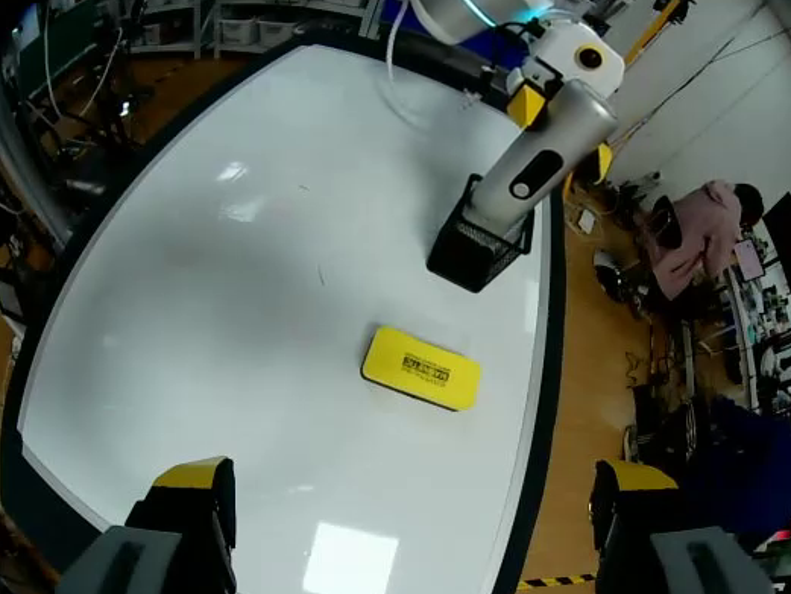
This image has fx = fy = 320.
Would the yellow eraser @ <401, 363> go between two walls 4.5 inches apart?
Yep
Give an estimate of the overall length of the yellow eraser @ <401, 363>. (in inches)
Approximately 4.3 inches
